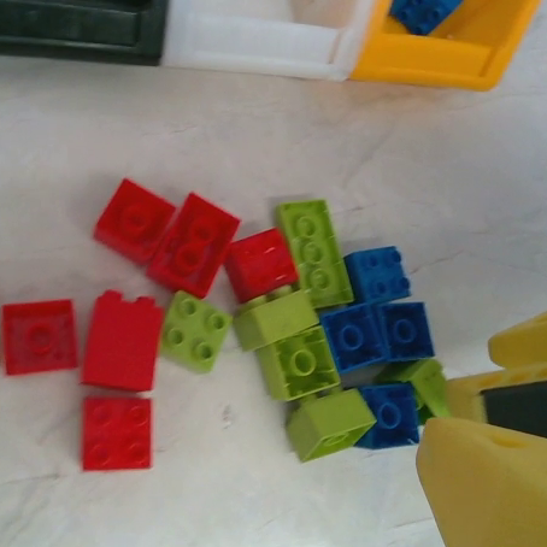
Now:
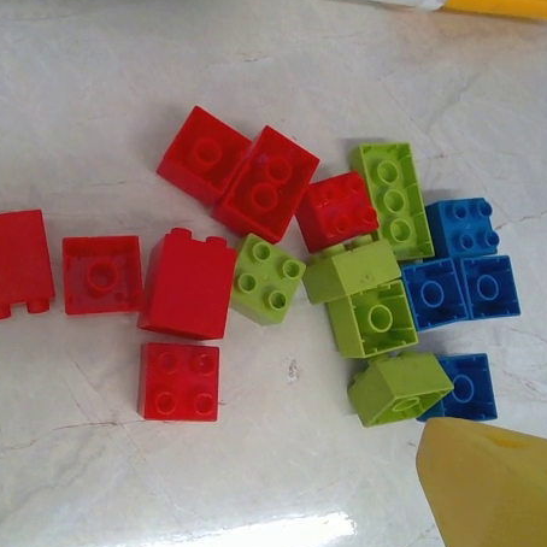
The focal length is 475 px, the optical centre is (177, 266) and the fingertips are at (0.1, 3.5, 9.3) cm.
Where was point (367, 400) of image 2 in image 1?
[301, 437]
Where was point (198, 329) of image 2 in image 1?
[128, 383]
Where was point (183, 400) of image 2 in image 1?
[117, 451]
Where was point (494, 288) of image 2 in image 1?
[410, 331]
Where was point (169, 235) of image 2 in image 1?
[100, 298]
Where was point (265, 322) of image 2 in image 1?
[198, 371]
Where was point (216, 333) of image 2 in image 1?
[145, 386]
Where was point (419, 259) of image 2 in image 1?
[340, 305]
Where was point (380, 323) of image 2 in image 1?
[303, 367]
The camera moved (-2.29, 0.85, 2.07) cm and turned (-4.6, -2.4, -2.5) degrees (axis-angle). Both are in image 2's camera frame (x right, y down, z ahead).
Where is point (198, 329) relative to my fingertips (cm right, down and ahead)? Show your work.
Match in image 1: (128, 383)
Lens distortion: small
With the camera's turn undone = (128, 383) rotated by (4.6, 2.4, 2.5) degrees = (145, 341)
Parallax in x = 145 − 198 = -53 px
Pixels from centre = 145 − 177 = -32 px
Depth = (focal length × move right − pixels from centre × move ahead) / parallax = (475 × (-2.29) − (-32) × 2.07) / (-53) = (-1087.75 − (-66.24)) / (-53) = -1021.51 / (-53) = 19.3 cm
Right of the camera = (x − centre x) × depth / focal length = (198 − 177) × 19.3 / 475 = 0.9 cm
Down from the camera = (y − centre y) × depth / focal length = (329 − 266) × 19.3 / 475 = 2.6 cm
From the fingertips = (right, down, depth) − fingertips = (0.9, 2.6, 19.3) − (0.1, 3.5, 9.3) = (0.8, -0.9, 10.0) cm
If I closed now, would that point be between the fingertips? no
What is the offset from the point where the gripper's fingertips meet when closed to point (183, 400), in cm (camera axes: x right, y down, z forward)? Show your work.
Match in image 1: (117, 451)
Lens distortion: small
With the camera's turn undone = (117, 451) rotated by (4.6, 2.4, 2.5) degrees = (132, 405)
Parallax in x = 132 − 183 = -51 px
Pixels from centre = 132 − 177 = -45 px
Depth = (focal length × move right − pixels from centre × move ahead) / parallax = (475 × (-2.29) − (-45) × 2.07) / (-51) = (-1087.75 − (-93.15)) / (-51) = -994.6 / (-51) = 19.5 cm
Right of the camera = (x − centre x) × depth / focal length = (183 − 177) × 19.5 / 475 = 0.2 cm
Down from the camera = (y − centre y) × depth / focal length = (400 − 266) × 19.5 / 475 = 5.5 cm
From the fingertips = (right, down, depth) − fingertips = (0.2, 5.5, 19.5) − (0.1, 3.5, 9.3) = (0.1, 2.0, 10.2) cm
If I closed now, would that point be between the fingertips? no
